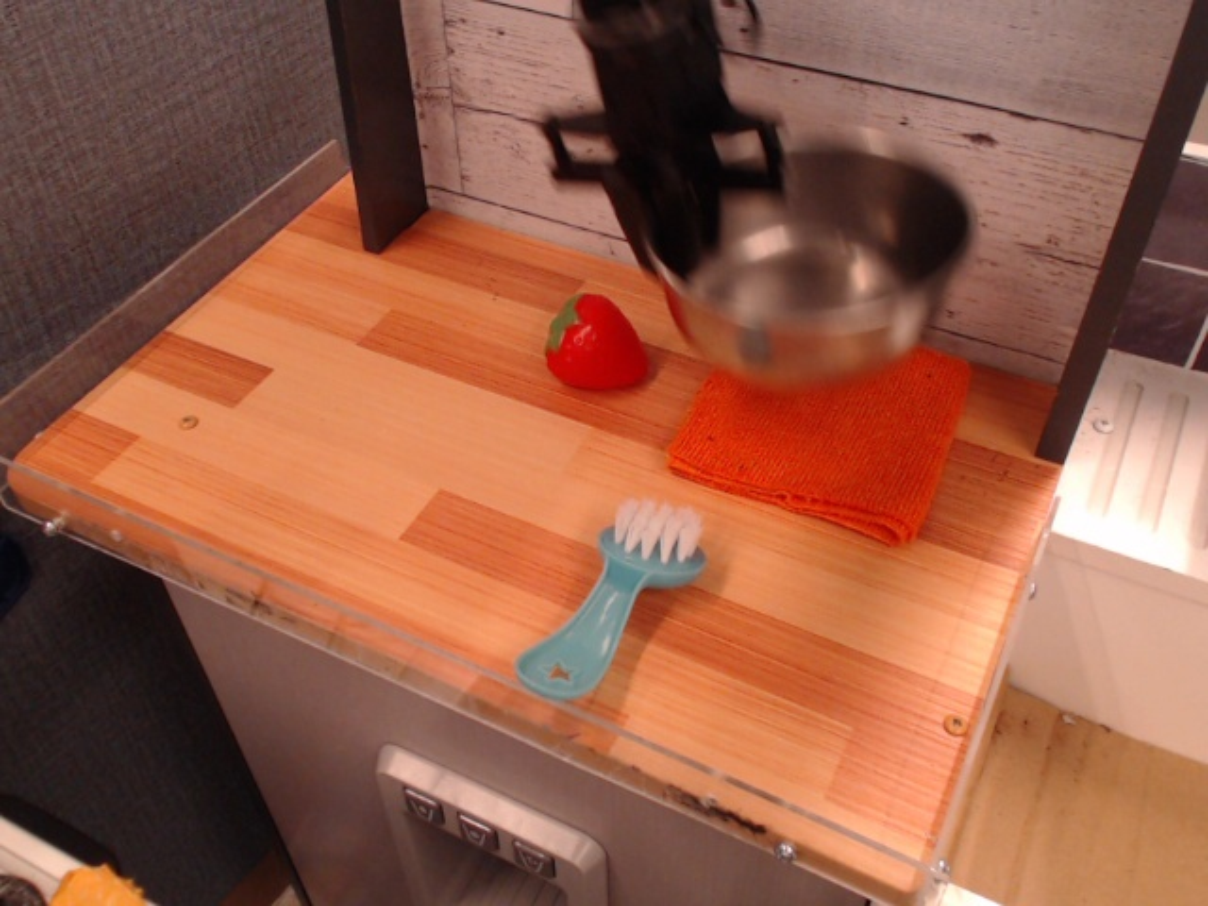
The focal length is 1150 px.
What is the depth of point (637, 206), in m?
0.450
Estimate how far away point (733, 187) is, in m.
0.433
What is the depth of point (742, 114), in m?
0.425
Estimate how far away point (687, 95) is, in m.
0.425
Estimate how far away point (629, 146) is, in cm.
43.2
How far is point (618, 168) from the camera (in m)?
0.446
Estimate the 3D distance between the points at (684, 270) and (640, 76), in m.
0.084
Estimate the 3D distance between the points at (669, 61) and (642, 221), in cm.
6.8
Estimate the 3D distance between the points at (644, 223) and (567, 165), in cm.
4.1
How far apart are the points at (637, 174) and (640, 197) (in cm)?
0.9
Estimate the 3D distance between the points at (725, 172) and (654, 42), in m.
0.058
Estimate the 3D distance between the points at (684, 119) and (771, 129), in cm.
3.4
